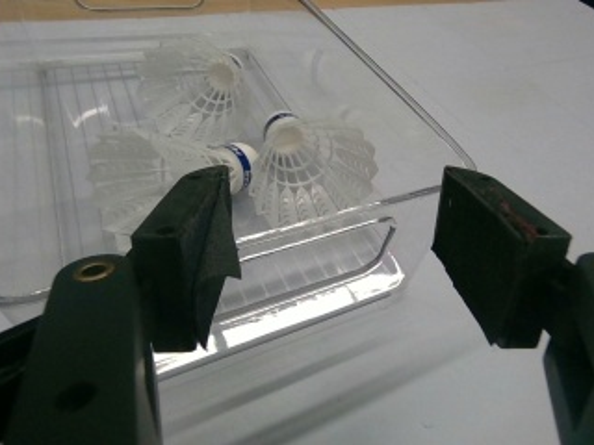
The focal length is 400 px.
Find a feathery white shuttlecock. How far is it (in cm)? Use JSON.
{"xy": [130, 178], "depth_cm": 19.0}
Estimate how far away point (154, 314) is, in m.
0.08
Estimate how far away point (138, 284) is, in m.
0.07
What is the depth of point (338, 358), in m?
0.17
